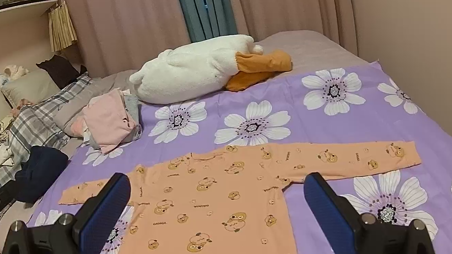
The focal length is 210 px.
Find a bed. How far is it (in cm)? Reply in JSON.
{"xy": [303, 42], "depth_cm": 112.3}
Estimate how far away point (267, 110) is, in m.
0.713
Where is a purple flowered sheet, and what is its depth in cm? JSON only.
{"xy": [252, 127], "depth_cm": 65.4}
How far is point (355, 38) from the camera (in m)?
1.304
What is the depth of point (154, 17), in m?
1.433
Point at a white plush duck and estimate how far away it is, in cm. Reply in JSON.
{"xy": [191, 73], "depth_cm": 75.7}
